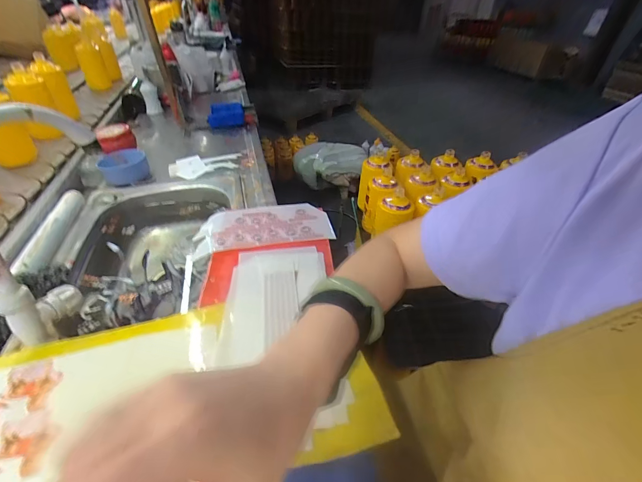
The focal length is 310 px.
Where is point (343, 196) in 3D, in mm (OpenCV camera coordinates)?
(111, -221, 1550)

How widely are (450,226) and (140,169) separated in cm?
77.8

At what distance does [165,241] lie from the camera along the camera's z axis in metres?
0.760

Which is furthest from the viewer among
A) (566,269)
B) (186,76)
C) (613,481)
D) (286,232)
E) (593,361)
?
(186,76)

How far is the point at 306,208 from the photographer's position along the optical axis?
2.267 feet

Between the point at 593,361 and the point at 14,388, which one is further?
the point at 14,388

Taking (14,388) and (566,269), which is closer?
(566,269)

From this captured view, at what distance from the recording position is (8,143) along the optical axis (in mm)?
775

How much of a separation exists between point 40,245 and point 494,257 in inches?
27.49

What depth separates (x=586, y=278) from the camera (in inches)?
7.49

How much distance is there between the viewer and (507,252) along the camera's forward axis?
23.0cm

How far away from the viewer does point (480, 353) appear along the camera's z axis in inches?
23.17

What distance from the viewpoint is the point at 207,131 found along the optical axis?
111.0 centimetres

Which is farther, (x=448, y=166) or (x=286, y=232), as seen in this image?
(x=448, y=166)

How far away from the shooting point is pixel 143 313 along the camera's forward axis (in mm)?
612

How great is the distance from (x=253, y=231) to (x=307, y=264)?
15.0 cm

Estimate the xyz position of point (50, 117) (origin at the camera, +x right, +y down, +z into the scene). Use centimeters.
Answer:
(-34.8, -15.8, 40.3)

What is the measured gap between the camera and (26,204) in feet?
2.211

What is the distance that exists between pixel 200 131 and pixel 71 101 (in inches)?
15.27

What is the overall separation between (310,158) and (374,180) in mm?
733

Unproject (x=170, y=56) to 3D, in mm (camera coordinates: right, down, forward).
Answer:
(-661, -809, 1379)

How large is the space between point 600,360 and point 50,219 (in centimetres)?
80.8

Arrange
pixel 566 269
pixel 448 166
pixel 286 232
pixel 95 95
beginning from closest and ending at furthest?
pixel 566 269 → pixel 286 232 → pixel 448 166 → pixel 95 95
